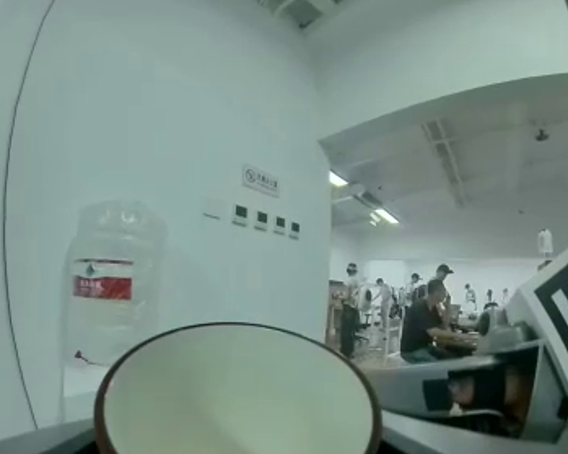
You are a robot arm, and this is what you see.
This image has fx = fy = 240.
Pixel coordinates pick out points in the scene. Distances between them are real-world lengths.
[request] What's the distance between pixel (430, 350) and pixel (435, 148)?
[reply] 306.8cm
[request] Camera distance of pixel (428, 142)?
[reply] 369.5cm
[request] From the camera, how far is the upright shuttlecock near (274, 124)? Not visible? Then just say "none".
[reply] none
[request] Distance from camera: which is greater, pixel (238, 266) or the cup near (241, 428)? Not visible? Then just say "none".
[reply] Pixel (238, 266)
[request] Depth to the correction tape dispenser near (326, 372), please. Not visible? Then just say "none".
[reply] none
